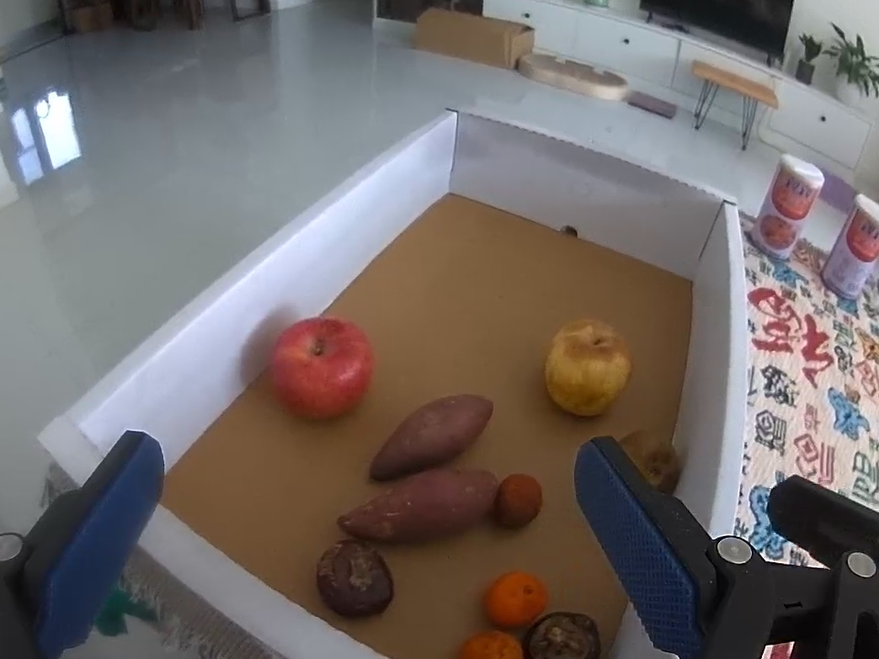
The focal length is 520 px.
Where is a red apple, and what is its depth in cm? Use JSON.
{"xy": [322, 359], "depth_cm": 31.5}
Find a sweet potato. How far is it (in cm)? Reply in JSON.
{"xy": [439, 432], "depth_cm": 29.5}
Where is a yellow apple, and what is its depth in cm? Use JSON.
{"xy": [589, 364], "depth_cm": 31.2}
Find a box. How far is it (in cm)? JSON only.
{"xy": [467, 36], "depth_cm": 256.8}
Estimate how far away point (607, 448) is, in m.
0.10
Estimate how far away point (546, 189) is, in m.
0.49
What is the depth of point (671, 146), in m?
1.93
